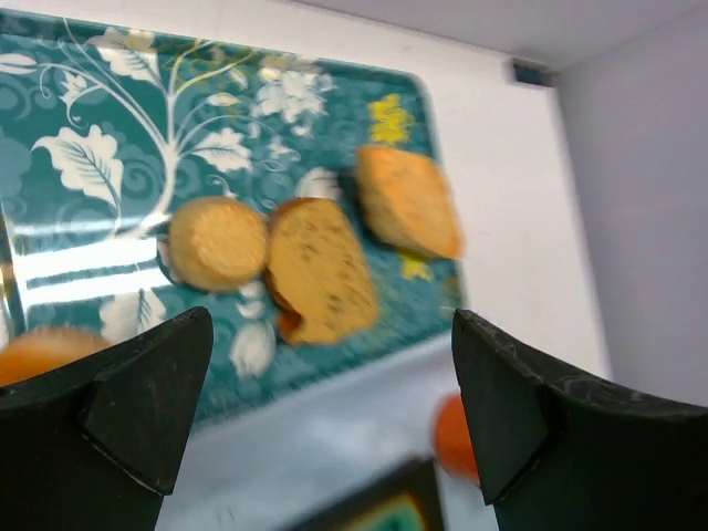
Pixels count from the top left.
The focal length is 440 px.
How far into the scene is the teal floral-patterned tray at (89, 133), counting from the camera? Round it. 27 centimetres
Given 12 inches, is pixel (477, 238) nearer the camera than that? No
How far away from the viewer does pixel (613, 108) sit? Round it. 65 centimetres
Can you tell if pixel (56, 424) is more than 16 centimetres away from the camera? No
